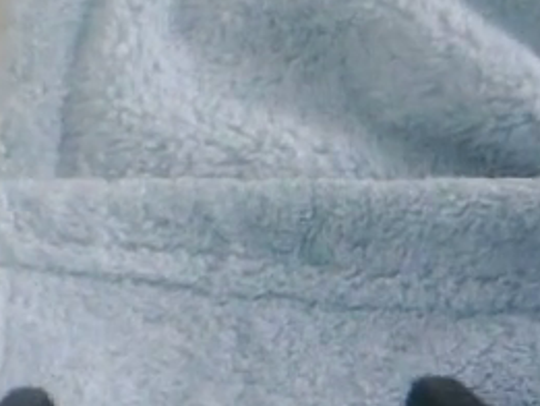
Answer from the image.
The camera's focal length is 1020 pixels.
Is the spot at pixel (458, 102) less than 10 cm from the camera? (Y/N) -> N
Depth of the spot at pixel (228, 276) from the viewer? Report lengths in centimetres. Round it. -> Roughly 21 cm.
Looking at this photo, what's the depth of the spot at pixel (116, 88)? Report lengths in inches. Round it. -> Its depth is about 9 in.
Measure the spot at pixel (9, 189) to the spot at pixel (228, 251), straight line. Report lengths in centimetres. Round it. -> About 5 cm, straight-line.
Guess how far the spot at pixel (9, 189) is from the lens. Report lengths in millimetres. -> Maybe 214 mm.
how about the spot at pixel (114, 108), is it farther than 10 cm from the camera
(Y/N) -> Y
